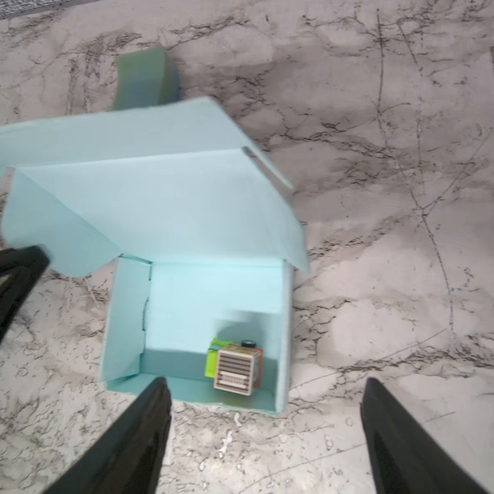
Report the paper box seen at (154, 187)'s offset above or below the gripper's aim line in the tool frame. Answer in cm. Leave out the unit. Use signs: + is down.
-3.9
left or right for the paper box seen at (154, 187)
left
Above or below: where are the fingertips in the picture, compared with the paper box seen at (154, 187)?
below
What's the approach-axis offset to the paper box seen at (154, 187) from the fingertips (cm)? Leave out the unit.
9.4
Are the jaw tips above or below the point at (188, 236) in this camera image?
below
